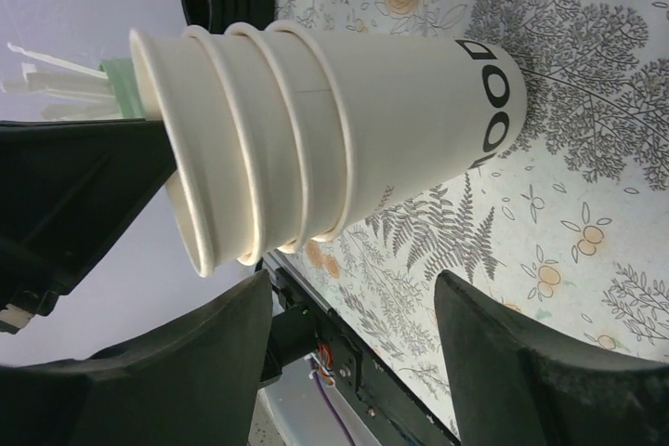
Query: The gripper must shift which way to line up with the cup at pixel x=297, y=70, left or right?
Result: Left
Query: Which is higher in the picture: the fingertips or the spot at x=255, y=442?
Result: The fingertips
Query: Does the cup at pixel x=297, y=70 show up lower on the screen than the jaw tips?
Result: No
